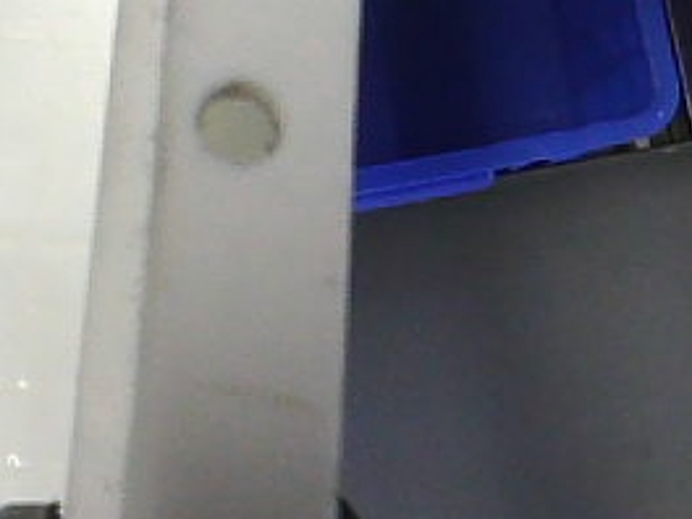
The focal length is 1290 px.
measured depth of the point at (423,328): 117 centimetres
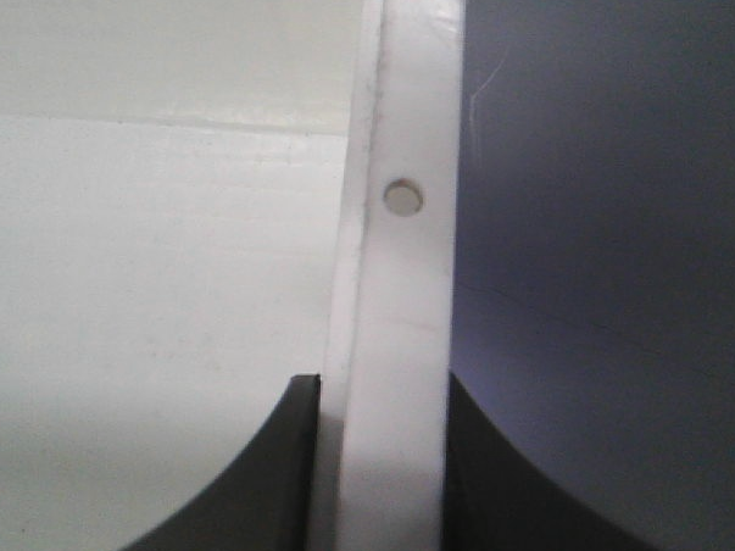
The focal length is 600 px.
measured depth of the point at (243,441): 31 centimetres
